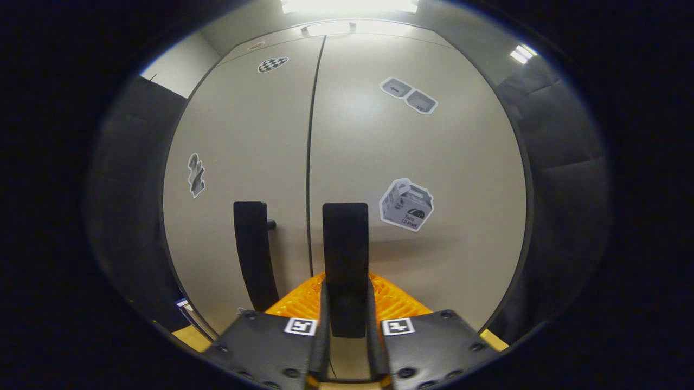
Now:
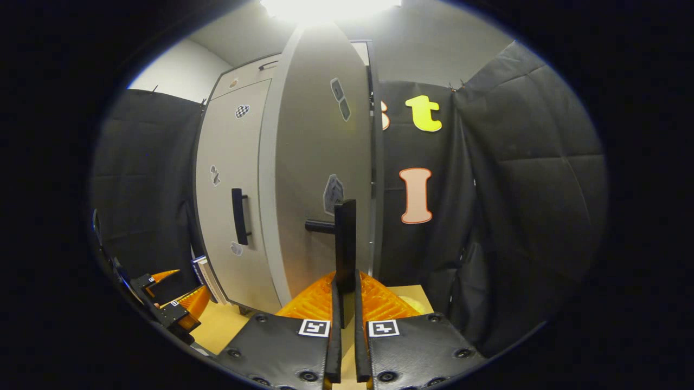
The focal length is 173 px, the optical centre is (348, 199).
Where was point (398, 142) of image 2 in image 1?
hidden
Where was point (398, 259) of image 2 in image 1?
hidden
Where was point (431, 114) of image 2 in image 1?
hidden
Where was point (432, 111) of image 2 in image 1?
hidden
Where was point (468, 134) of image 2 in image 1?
hidden
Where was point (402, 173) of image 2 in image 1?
hidden
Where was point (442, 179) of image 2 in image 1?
hidden
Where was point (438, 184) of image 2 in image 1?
hidden
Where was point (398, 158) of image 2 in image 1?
hidden
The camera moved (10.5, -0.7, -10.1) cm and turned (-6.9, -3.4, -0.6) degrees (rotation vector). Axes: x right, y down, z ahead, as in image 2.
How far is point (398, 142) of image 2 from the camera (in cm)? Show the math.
Same point in image 1: hidden, so can't triangulate
Estimated depth: about 82.0 cm
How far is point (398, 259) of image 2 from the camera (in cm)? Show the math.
Same point in image 1: hidden, so can't triangulate
Estimated depth: about 88.1 cm
